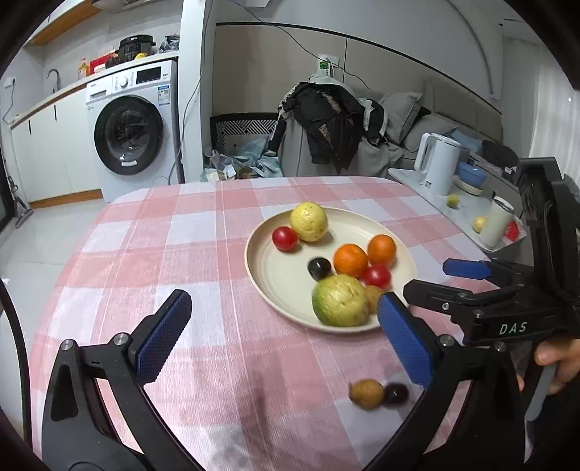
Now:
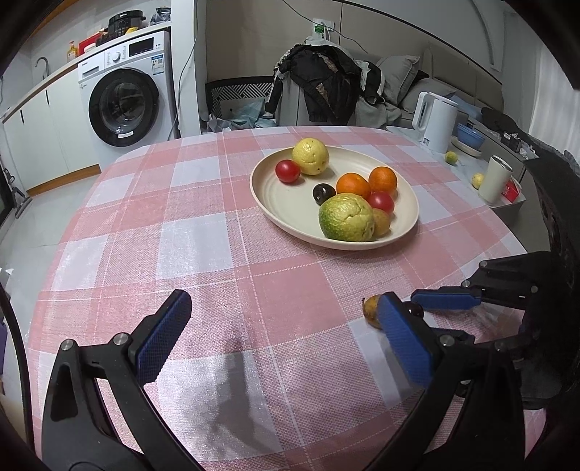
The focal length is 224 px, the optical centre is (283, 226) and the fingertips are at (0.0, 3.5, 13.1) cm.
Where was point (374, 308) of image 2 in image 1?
[359, 394]
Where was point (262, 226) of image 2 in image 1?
[255, 300]
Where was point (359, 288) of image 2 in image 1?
[348, 368]
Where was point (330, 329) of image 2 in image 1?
[317, 406]
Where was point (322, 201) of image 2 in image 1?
[317, 278]
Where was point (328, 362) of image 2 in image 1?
[313, 435]
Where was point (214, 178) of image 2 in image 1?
[210, 239]
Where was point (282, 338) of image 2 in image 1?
[269, 414]
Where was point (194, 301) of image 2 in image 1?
[188, 374]
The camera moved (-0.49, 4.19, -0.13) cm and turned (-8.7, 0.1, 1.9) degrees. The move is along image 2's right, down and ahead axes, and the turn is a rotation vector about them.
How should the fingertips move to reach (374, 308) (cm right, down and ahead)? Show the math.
Same point in image 1: (359, 394)
Lens distortion: too large to triangulate
Depth ≈ 13.9 cm
Right of the camera ≈ 6.3 cm
Down from the camera ≈ 5.7 cm
Offset = (right, down, depth) - fingertips = (6.3, 5.7, 13.9) - (0.0, 3.5, 13.1) = (6.3, 2.2, 0.8) cm
Would the fingertips close on that exact spot? no
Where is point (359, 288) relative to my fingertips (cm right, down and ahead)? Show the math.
Same point in image 1: (348, 368)
Lens distortion: too large to triangulate
Depth ≈ 17.4 cm
Right of the camera ≈ 6.4 cm
Down from the camera ≈ 5.1 cm
Offset = (right, down, depth) - fingertips = (6.4, 5.1, 17.4) - (0.0, 3.5, 13.1) = (6.4, 1.6, 4.3) cm
Would the fingertips close on that exact spot? no
